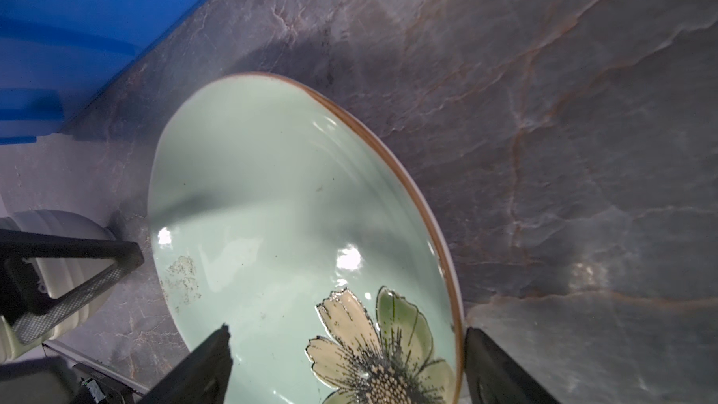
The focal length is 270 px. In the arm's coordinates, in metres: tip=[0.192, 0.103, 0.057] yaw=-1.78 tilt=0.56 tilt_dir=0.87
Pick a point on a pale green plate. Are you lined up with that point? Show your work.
Pale green plate: pixel (301, 251)
Where the gripper would land: (378, 296)
Error right in the picture ~ -0.045 m
Error up in the picture ~ 0.011 m
Picture right, in the arm's axes = (cos(yaw), sin(yaw)) = (cos(-1.78), sin(-1.78)) = (-0.208, -0.978)
Picture up, in the arm's axes = (-sin(yaw), cos(yaw)) = (0.978, -0.208)
Move = error right * picture right + error up * picture up = -0.045 * (-0.208, -0.978) + 0.011 * (0.978, -0.208) = (0.020, 0.042) m
Target = tip + move = (0.192, 0.103) + (0.020, 0.042) = (0.212, 0.145) m
Length of the move = sqrt(0.020**2 + 0.042**2) = 0.047 m
Lined up (within 0.02 m)? 0.047 >= 0.02, so no
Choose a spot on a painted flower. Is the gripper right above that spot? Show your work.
Painted flower: pixel (391, 399)
Where the gripper would land: (378, 296)
Error right in the picture ~ 0.009 m
Error up in the picture ~ -0.044 m
Picture right, in the arm's axes = (cos(yaw), sin(yaw)) = (cos(-1.78), sin(-1.78)) = (-0.208, -0.978)
Picture up, in the arm's axes = (-sin(yaw), cos(yaw)) = (0.978, -0.208)
Move = error right * picture right + error up * picture up = 0.009 * (-0.208, -0.978) + (-0.044) * (0.978, -0.208) = (-0.045, 0.000) m
Target = tip + move = (0.192, 0.103) + (-0.045, 0.000) = (0.147, 0.103) m
Length of the move = sqrt((-0.045)**2 + 0.000**2) = 0.045 m
Lined up (within 0.02 m)? 0.045 >= 0.02, so no
